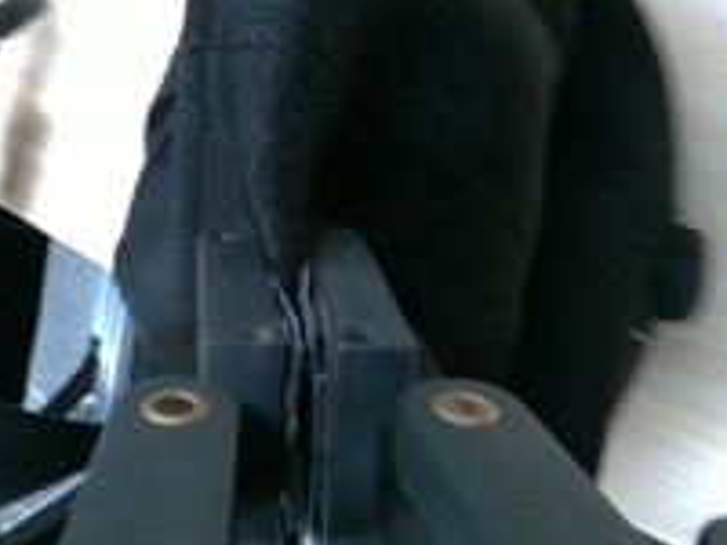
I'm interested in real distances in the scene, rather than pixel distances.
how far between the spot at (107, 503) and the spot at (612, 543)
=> distance from the spot at (107, 503) to the spot at (612, 543) is roughly 0.04 meters
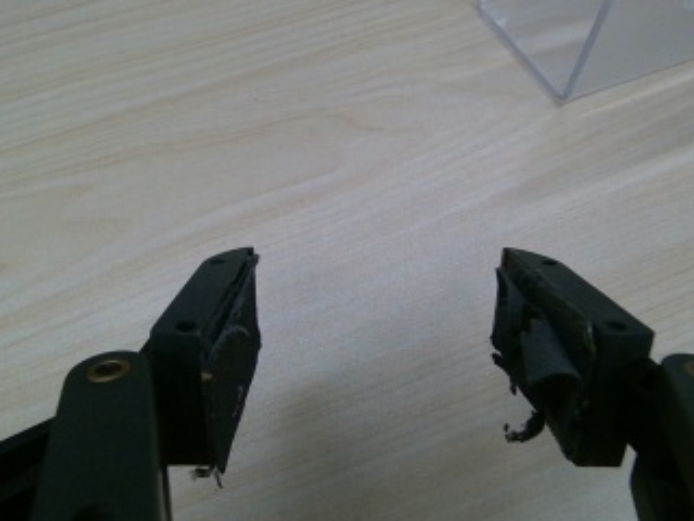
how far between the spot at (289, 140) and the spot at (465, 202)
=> distance from the spot at (289, 140) to the spot at (465, 202) is roughly 0.07 meters
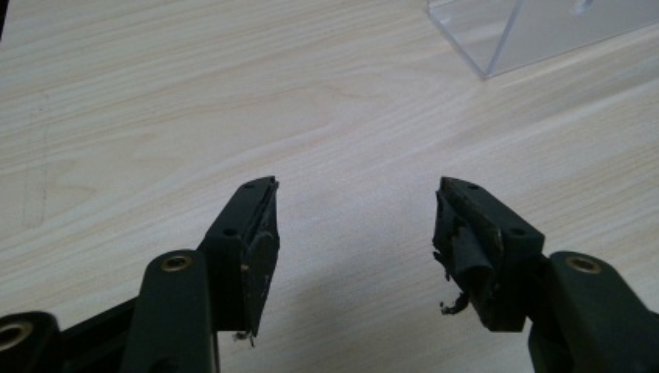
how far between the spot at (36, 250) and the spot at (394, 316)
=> distance from the spot at (36, 250) to the spot at (394, 316) is roughly 0.16 meters
